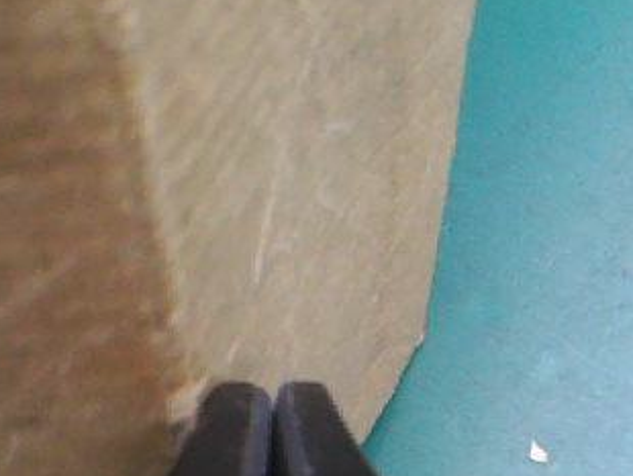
the depth at the spot at pixel <43, 403> in cm?
11 centimetres
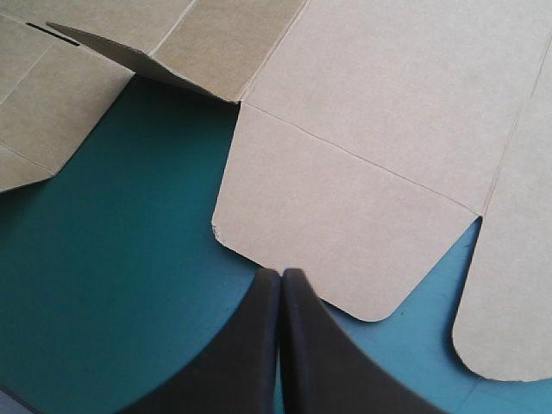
the depth at the spot at pixel <402, 144> in cm?
30 centimetres
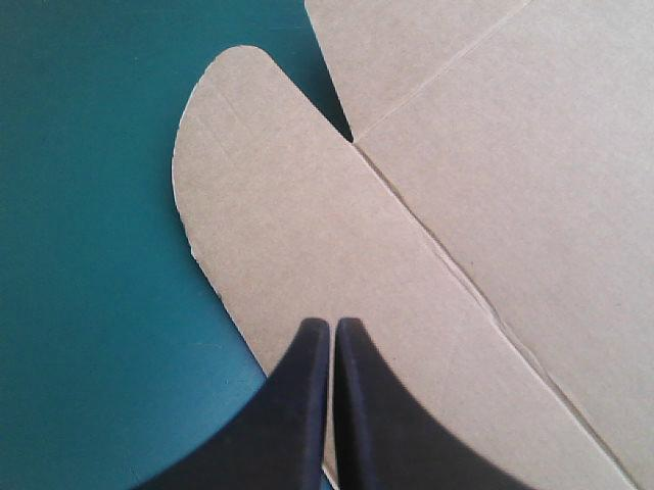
the depth at the spot at pixel <462, 129> in cm?
27 centimetres
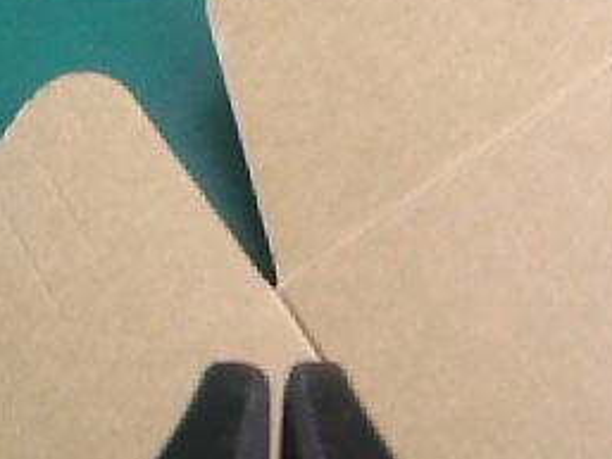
the depth at the spot at pixel <129, 341> in cm?
34 centimetres
